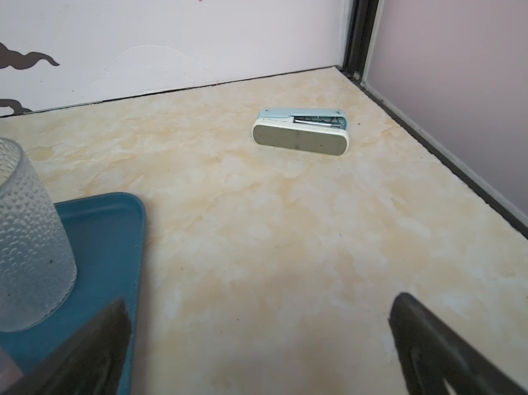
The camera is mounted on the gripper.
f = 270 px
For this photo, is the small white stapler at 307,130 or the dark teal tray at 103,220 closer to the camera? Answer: The dark teal tray
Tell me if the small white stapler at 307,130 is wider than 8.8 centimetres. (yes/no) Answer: No
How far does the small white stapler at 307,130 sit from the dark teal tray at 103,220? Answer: Approximately 21.6 centimetres
